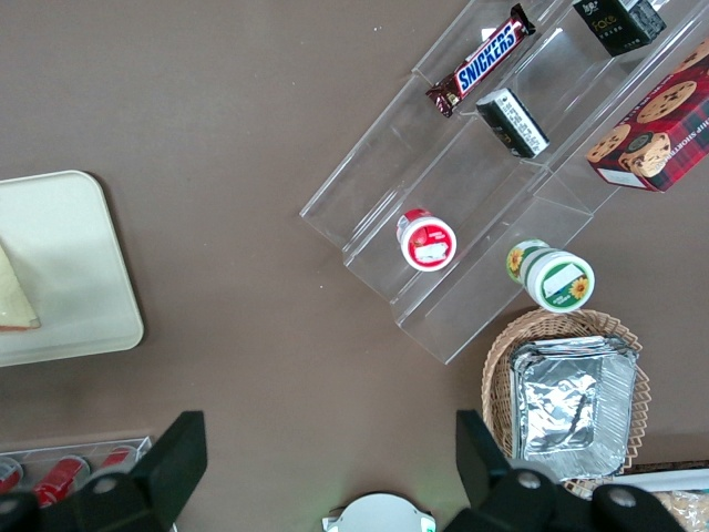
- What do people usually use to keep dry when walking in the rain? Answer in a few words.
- An umbrella or raincoat
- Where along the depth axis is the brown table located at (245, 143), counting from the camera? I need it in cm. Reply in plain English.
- Its depth is about 56.9 cm.
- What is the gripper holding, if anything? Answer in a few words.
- Nothing
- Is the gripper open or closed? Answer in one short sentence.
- The gripper is open, with its two black fingers spread apart.
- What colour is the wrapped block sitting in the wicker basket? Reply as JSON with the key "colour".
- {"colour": "silver"}
